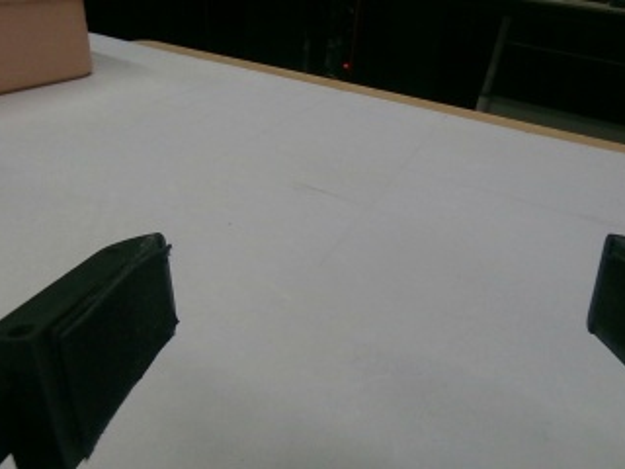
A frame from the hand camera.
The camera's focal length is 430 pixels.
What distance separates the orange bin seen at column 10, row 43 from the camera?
It's about 36.8 centimetres away.

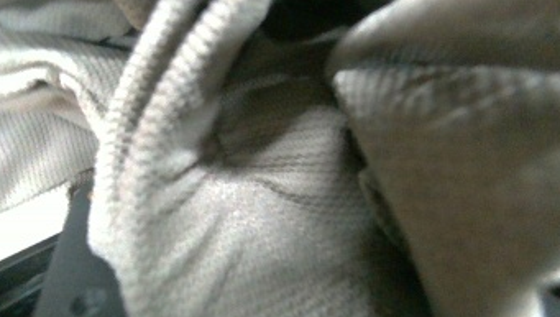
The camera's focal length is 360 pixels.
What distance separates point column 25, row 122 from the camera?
It's about 9.7 centimetres away.

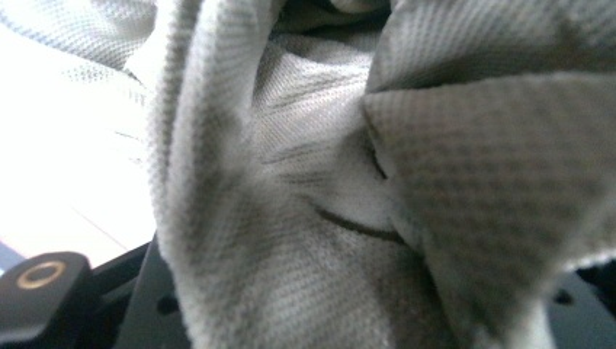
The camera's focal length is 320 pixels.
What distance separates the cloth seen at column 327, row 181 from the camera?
It's about 8.0 centimetres away.

